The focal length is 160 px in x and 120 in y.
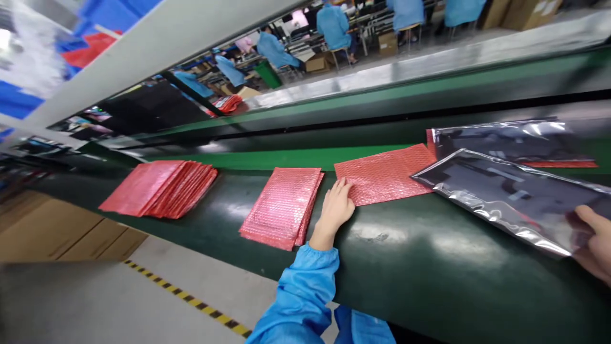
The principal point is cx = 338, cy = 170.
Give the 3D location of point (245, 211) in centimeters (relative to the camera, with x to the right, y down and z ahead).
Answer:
(-32.4, 19.1, 55.2)

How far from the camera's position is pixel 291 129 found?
1.137 metres

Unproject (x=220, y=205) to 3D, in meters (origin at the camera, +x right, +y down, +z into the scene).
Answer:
(-0.458, 0.177, 0.614)

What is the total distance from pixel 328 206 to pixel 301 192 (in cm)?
11.7

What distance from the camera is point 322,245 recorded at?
1.119 ft

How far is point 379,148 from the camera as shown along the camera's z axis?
1945 mm

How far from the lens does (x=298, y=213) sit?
1.424 feet

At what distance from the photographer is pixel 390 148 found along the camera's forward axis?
6.352 ft

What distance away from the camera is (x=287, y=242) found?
1.325 ft

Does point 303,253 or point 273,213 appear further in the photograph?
point 273,213

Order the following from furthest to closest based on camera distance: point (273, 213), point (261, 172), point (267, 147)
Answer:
point (267, 147), point (261, 172), point (273, 213)

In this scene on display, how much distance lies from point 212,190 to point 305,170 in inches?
19.35

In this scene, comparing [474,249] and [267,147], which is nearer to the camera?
[474,249]

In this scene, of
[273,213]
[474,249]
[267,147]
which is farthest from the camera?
[267,147]

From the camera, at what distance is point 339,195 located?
40.4 centimetres

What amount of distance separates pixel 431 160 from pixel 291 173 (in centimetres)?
42.2

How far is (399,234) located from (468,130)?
434 millimetres

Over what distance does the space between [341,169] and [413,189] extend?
0.708 feet

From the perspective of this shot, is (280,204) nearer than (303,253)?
No

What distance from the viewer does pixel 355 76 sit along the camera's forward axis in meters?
0.938

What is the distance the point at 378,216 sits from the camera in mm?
384

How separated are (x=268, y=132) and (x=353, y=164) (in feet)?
3.466

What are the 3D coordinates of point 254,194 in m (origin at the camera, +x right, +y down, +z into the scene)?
(-0.321, 0.120, 0.604)
